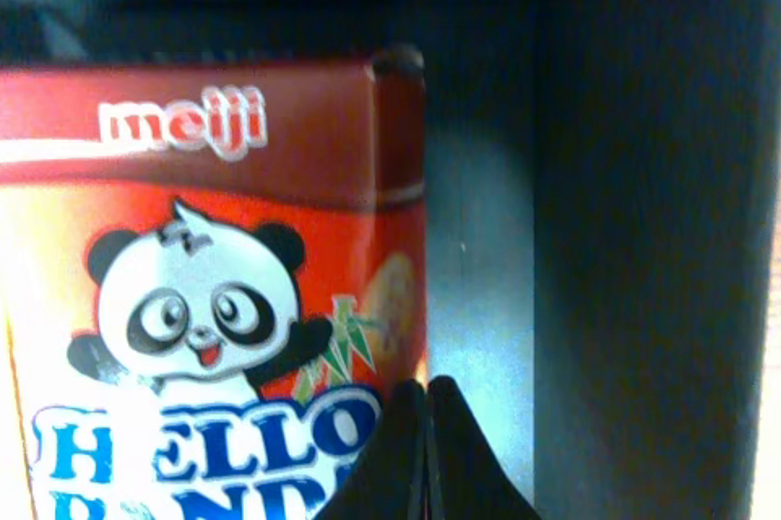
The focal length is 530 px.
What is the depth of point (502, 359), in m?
0.141
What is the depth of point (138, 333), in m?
0.080
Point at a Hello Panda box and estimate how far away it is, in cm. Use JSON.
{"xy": [207, 187], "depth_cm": 7.9}
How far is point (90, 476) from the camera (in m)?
0.082
